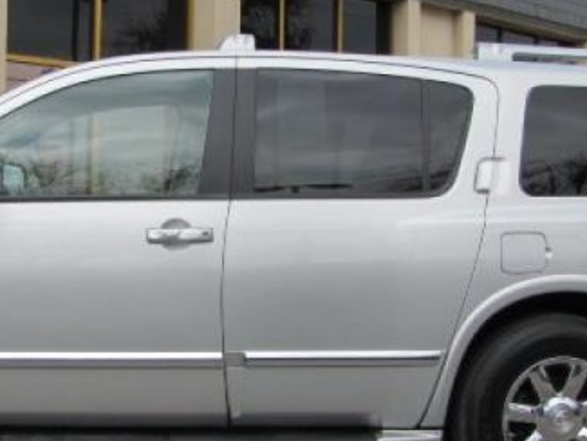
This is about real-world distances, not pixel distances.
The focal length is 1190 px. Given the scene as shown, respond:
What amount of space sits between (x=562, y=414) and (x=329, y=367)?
1021 millimetres

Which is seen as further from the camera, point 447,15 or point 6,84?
point 447,15

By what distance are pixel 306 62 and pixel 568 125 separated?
3.99 ft

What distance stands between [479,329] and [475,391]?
0.87ft

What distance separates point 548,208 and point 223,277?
57.9 inches

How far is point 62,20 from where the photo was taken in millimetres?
10648

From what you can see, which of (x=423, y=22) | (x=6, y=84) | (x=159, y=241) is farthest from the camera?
(x=423, y=22)

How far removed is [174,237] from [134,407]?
2.42ft

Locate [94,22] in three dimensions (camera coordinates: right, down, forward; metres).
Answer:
(-1.83, -1.82, 10.83)

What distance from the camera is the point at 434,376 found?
514 centimetres

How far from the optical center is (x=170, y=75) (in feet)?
17.3

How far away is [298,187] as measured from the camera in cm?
515

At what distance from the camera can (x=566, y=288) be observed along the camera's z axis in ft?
17.2

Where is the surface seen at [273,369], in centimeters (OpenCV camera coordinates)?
(-9, 63, 499)

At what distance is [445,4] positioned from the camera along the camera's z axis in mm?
15709

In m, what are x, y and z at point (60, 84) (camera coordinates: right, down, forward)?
(-1.03, -0.60, 5.16)

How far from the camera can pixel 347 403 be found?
16.7 feet

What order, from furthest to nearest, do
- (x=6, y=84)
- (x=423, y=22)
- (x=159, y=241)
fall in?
(x=423, y=22), (x=6, y=84), (x=159, y=241)

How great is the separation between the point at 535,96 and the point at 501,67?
21 centimetres

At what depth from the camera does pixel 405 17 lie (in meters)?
15.1

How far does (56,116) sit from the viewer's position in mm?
5152

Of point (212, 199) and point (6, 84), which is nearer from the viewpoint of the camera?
point (212, 199)

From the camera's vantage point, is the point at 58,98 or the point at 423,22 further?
the point at 423,22
